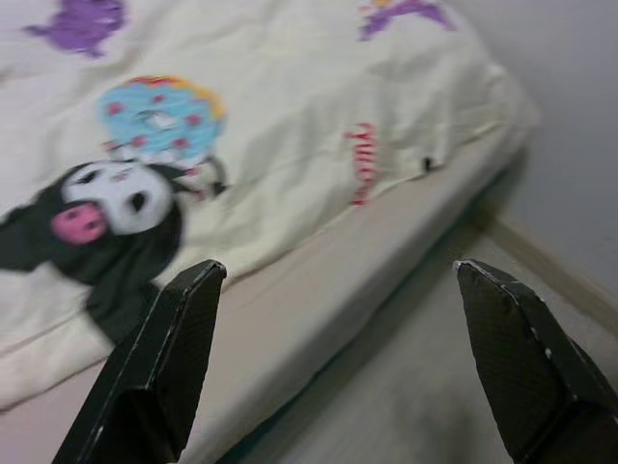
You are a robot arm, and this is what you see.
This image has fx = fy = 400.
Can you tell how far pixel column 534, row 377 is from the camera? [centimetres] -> The depth is 7.5 centimetres.
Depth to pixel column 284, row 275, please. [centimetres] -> It's 42.2 centimetres away.
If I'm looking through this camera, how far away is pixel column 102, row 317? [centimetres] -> The camera is 36.5 centimetres from pixel column 102, row 317.
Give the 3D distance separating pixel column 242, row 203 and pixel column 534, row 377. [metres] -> roughly 0.361 metres
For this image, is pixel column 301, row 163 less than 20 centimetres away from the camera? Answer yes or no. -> No.
